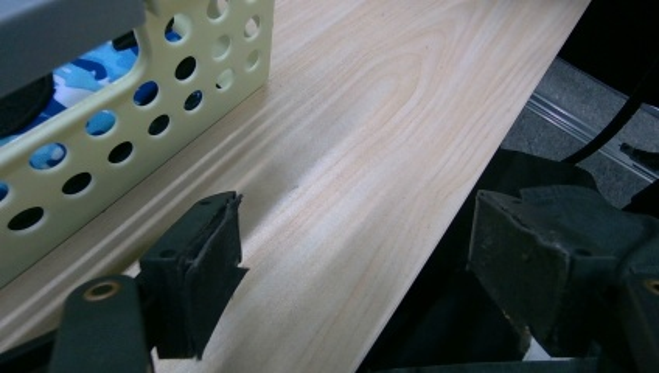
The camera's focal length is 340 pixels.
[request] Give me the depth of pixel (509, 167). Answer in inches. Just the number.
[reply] 11.3
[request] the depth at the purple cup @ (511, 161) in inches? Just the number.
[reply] purple cup not found
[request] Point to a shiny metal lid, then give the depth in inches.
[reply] not in the image
